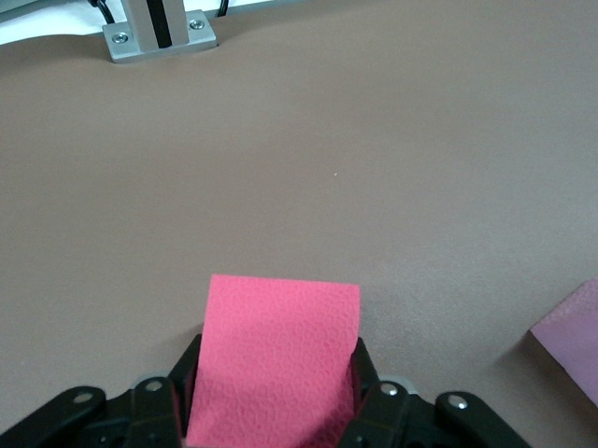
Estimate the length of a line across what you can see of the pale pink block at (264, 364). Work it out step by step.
Actual size ≈ 5.6 cm
Edge pixels: (199, 360), (348, 370)
Size in pixels = √((348 − 199)² + (370 − 360)²) = 149 px
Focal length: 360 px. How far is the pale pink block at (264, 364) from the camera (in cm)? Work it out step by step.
Depth = focal length × actual size ÷ size in pixels = 360 × 5.6 ÷ 149 = 13.5 cm
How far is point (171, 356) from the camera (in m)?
0.181
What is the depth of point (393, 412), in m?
0.102
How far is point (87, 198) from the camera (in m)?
0.216
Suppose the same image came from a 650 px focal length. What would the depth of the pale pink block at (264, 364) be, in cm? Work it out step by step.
Depth = focal length × actual size ÷ size in pixels = 650 × 5.6 ÷ 149 = 24.4 cm
